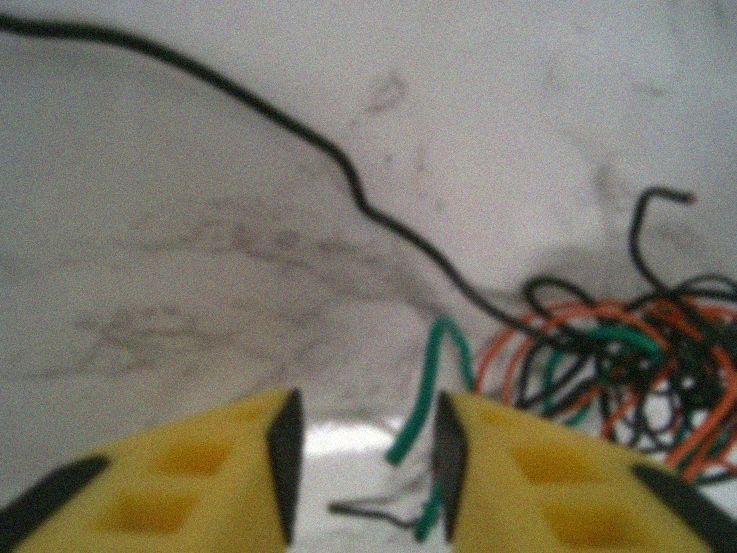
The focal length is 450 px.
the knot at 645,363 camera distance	13.6 cm
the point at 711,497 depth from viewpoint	20.6 cm
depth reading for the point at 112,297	9.2 cm
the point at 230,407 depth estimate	8.1 cm
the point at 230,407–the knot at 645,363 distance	12.3 cm
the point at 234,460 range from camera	6.7 cm
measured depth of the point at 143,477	6.2 cm
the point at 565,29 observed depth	13.5 cm
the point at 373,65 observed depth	11.0 cm
